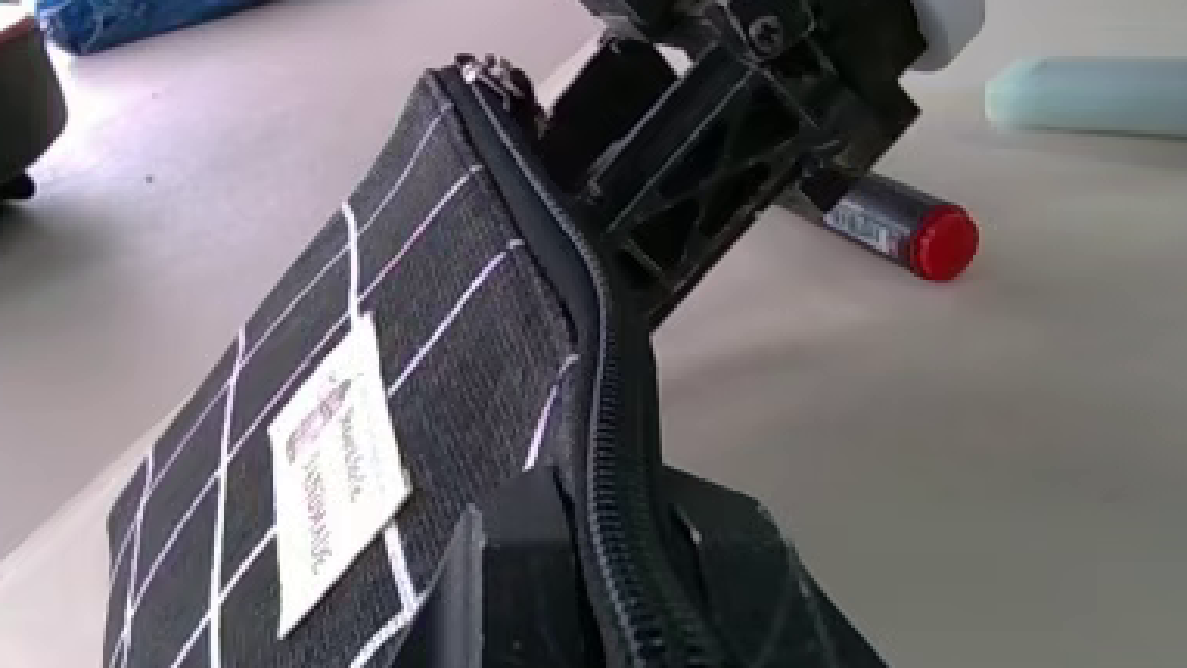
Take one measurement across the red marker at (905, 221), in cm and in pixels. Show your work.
True span ≈ 1.7 cm
Edges: (886, 260), (919, 193)
Span in the image = √((919 - 886)² + (260 - 193)²) = 75 px
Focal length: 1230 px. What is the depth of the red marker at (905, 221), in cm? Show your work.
Depth = focal length · true span / span in the image = 1230 · 1.7 / 75 = 27.9 cm
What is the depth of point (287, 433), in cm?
18.1
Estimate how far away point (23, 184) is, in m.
0.472
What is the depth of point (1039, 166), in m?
0.328
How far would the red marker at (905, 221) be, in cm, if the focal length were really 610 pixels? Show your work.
Depth = focal length · true span / span in the image = 610 · 1.7 / 75 = 13.8 cm
